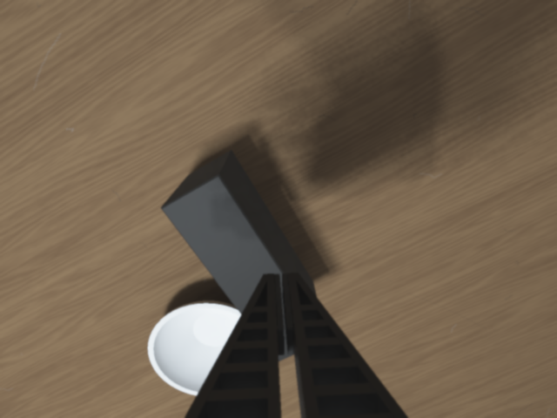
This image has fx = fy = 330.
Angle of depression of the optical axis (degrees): 69
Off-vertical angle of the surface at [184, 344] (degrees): 54
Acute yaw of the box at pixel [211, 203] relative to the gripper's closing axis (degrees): 62
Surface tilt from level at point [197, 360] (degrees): 38
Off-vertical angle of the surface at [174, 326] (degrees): 48
